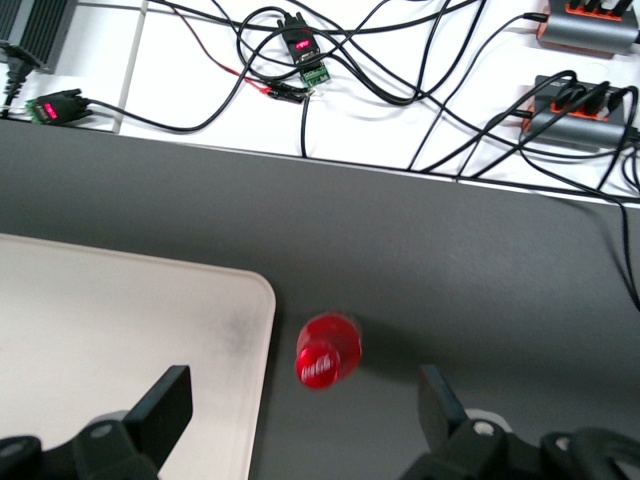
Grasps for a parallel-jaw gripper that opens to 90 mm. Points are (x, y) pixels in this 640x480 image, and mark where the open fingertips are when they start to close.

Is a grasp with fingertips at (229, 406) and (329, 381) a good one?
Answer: No

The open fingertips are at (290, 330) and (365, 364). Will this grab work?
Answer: Yes

